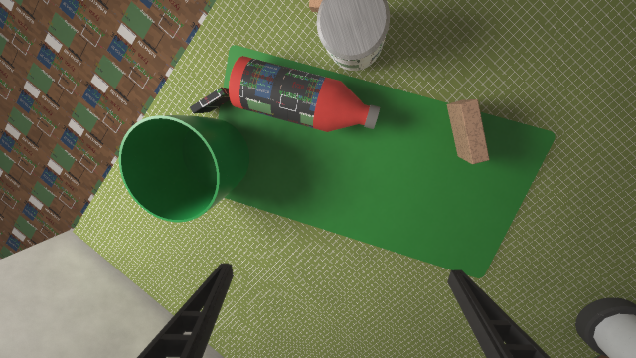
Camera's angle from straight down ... 17 degrees
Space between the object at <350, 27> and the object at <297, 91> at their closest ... 2cm
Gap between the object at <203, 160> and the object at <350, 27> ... 17cm
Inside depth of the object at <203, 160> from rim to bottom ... 11cm
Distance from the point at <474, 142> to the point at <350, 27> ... 20cm
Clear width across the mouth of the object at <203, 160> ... 13cm
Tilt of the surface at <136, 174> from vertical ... 2 degrees
